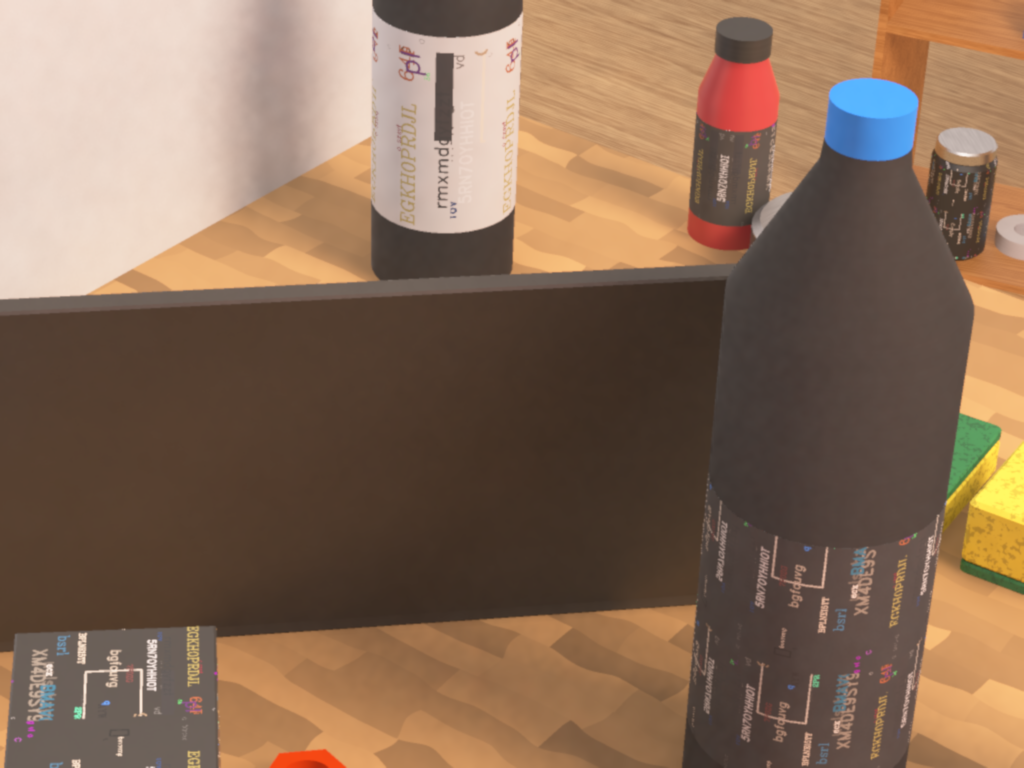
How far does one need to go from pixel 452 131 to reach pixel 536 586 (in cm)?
28.8

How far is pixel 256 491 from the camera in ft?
3.436

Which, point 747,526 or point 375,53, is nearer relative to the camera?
point 747,526

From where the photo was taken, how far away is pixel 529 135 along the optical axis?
1527mm

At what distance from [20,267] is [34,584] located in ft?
0.911

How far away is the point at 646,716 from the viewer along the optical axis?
108.9cm

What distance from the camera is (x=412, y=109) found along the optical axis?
1311 mm

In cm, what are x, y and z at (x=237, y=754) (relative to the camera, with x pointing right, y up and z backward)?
(-11.1, -15.0, -106.0)

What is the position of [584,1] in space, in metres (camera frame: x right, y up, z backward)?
(0.095, 0.499, -3.413)

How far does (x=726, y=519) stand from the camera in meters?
0.952

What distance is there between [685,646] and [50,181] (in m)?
0.412

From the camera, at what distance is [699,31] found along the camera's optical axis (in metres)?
3.347

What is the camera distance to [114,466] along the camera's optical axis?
102.3cm

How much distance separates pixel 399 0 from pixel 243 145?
177mm

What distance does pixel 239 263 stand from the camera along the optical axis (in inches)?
54.77

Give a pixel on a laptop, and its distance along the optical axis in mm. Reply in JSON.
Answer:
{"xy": [356, 451], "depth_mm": 1036}

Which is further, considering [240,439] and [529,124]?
[529,124]

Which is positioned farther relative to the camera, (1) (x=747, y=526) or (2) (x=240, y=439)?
(2) (x=240, y=439)
